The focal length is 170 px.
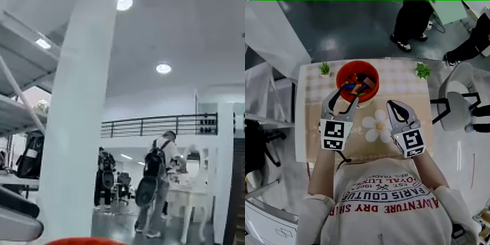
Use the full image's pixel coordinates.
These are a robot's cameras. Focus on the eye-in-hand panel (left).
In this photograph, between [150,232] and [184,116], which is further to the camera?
[184,116]

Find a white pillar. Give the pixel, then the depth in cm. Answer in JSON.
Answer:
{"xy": [83, 144], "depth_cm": 95.2}

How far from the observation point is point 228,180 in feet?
6.87

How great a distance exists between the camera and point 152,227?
7.357 feet

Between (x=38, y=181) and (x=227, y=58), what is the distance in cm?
673.0

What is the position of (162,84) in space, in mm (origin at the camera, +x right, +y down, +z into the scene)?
(1597, -1550, 7199)

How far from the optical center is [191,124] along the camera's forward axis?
21.589 ft

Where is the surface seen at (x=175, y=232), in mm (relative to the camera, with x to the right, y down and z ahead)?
(961, 1827, 2501)

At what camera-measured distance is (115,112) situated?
7125 mm

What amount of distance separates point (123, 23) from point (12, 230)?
599.1cm

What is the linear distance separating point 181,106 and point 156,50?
7.495 ft

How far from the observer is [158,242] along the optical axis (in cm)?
202.0

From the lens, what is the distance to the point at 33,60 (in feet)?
3.99

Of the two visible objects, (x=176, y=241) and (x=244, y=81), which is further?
(x=244, y=81)

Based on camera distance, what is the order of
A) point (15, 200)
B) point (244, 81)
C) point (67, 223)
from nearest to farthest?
point (15, 200) < point (67, 223) < point (244, 81)

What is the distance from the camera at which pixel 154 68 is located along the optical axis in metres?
6.67

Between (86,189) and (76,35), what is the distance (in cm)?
97.6

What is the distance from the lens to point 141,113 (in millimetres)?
7004
